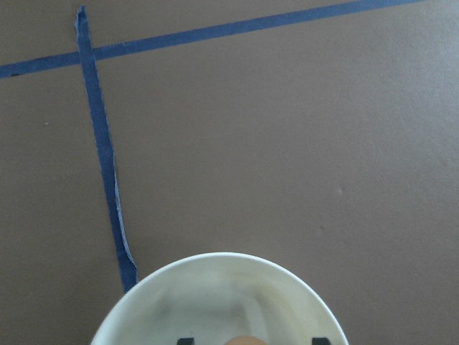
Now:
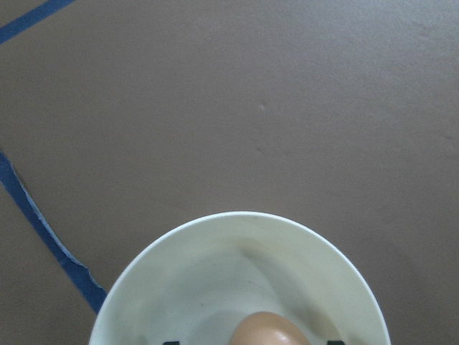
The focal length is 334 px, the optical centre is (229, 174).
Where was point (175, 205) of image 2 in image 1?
[230, 246]
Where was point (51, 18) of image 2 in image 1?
[193, 44]
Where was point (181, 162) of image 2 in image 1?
[250, 210]
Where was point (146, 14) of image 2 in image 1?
[272, 70]
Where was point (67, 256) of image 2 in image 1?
[125, 250]
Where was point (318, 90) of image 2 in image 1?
[396, 197]
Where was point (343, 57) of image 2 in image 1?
[432, 175]
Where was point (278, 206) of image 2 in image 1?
[319, 287]
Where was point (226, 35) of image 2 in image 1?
[332, 114]
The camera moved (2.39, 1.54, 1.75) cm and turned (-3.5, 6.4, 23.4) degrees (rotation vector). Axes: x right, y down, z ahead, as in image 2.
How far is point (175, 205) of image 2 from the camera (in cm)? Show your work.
In image 1: (230, 246)
Lens distortion: small
With the camera's turn undone = (230, 246) rotated by (3.5, -6.4, -23.4) degrees = (218, 227)
Disparity in x = 218 - 175 = 43 px
Pixels from centre = 218 - 229 = -11 px
Depth = (focal length · move right - pixels from centre · move ahead) / disparity = (334 · 2.39 - (-11) · 1.75) / 43 = (798.26 - (-19.25)) / 43 = 817.51 / 43 = 19.0 cm
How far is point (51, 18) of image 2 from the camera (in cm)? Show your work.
In image 1: (193, 44)
Lens distortion: small
With the camera's turn undone = (193, 44) rotated by (3.5, -6.4, -23.4) degrees = (98, 51)
Disparity in x = 98 - 51 = 47 px
Pixels from centre = 98 - 229 = -131 px
Depth = (focal length · move right - pixels from centre · move ahead) / disparity = (334 · 2.39 - (-131) · 1.75) / 47 = (798.26 - (-229.25)) / 47 = 1027.51 / 47 = 21.9 cm
